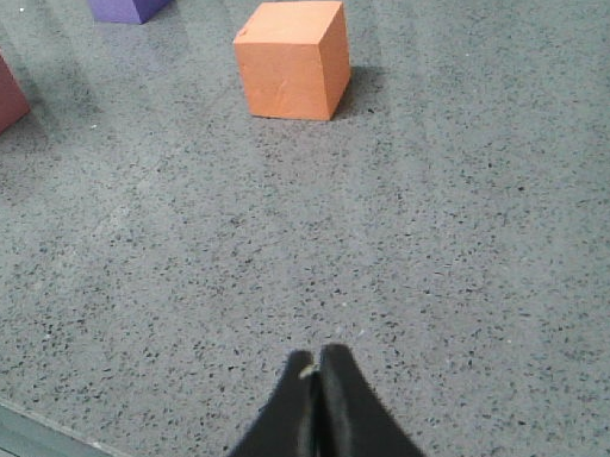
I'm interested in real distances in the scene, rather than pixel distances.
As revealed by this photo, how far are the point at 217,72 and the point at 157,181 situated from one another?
5.45 inches

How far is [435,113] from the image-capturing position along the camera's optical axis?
402mm

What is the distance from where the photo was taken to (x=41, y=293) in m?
0.337

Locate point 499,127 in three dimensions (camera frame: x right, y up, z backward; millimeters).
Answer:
(126, 65, -379)

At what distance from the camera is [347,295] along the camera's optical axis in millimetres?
300

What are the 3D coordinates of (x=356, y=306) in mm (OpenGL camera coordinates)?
(26, -39, -294)

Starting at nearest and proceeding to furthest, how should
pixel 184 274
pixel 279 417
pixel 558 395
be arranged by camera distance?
pixel 279 417
pixel 558 395
pixel 184 274

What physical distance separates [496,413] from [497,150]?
17.8 cm

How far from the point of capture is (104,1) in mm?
578

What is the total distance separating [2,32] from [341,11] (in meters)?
0.391

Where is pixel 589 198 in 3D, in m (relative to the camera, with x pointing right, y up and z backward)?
(0.157, 0.017, -0.323)

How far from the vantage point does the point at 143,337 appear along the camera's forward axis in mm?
302

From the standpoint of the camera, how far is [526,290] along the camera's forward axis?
0.285 m

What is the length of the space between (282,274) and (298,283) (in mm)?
12

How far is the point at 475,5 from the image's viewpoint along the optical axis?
19.81 inches

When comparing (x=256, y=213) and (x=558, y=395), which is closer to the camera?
(x=558, y=395)

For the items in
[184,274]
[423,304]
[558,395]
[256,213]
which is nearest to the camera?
[558,395]

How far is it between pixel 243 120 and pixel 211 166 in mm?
54

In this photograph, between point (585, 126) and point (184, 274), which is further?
point (585, 126)

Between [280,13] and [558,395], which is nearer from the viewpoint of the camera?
[558,395]

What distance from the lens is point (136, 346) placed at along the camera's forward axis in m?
0.299

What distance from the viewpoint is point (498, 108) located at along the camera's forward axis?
39.4 centimetres

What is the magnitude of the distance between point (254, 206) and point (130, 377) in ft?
0.414
